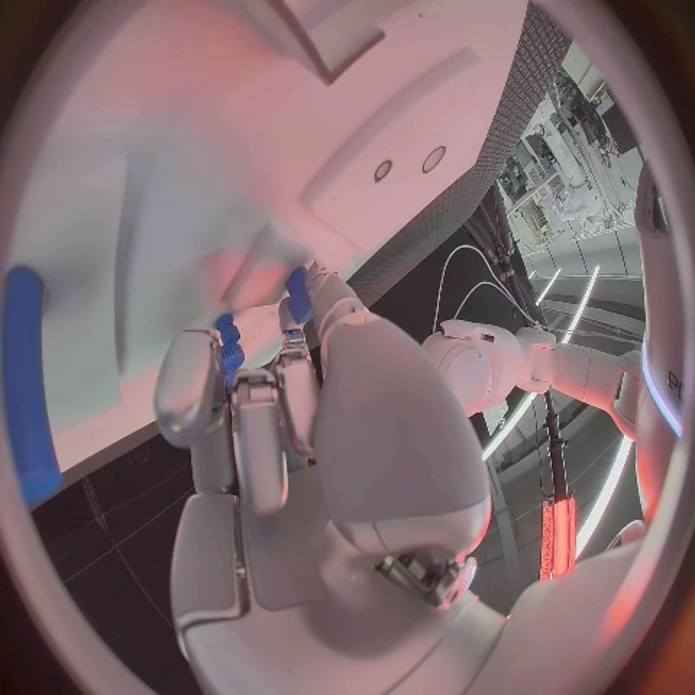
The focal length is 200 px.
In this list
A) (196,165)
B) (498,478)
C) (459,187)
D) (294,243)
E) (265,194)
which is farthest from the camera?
(498,478)

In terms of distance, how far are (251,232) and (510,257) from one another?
75.1 cm

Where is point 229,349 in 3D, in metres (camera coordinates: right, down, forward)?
(-0.078, 0.001, 0.124)

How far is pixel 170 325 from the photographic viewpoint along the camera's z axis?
84 millimetres

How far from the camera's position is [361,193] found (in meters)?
0.100

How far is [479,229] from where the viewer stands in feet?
1.738

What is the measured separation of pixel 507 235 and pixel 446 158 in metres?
0.586

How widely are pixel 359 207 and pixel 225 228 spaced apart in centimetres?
8.2

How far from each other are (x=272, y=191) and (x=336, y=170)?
0.030 m

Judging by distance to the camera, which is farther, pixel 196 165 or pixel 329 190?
pixel 329 190

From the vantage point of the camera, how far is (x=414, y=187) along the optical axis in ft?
0.426

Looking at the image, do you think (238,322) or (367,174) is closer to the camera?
(367,174)

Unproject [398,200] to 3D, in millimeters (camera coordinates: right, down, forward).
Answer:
(46, -94, 136)

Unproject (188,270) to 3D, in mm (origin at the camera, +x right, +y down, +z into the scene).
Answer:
(-68, -28, 70)

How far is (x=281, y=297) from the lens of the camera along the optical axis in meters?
0.151

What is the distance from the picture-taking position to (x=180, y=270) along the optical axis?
6.6cm

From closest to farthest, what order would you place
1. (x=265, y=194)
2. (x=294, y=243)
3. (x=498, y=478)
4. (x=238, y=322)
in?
(x=265, y=194)
(x=294, y=243)
(x=238, y=322)
(x=498, y=478)

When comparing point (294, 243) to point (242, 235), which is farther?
point (294, 243)

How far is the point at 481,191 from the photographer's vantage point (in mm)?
284

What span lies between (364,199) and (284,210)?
52 millimetres

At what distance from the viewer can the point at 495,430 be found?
1.009m

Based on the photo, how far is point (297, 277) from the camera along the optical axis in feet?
0.412

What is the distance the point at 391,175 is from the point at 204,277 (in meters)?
0.115
